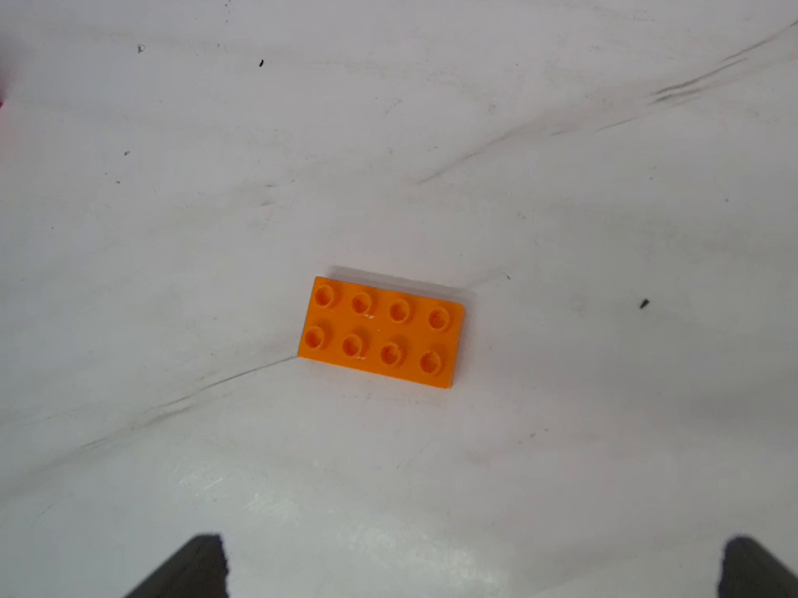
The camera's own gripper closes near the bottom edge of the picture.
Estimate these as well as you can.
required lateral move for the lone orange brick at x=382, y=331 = left
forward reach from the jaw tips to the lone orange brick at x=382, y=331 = 119 millimeters
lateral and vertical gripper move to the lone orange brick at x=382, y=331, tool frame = 37 millimeters to the left; 26 millimeters down
